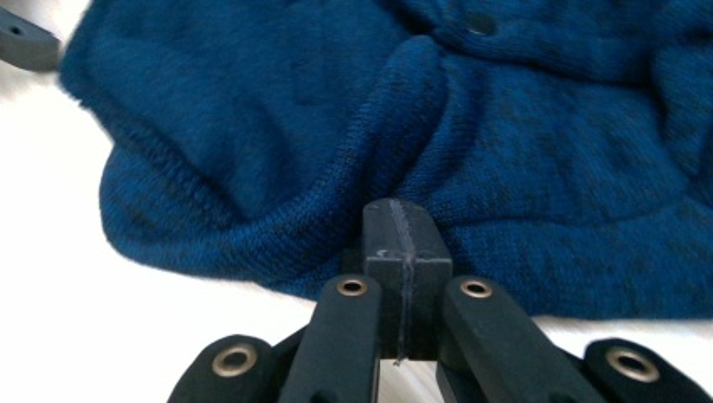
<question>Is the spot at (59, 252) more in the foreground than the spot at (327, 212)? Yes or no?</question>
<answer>No.</answer>
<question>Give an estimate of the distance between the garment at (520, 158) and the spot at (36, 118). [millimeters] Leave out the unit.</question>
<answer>187</answer>
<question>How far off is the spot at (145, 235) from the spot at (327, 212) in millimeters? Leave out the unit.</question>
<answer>49</answer>
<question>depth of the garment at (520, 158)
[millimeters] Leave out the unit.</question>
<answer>107</answer>
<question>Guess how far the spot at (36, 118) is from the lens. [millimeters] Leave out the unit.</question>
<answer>150</answer>
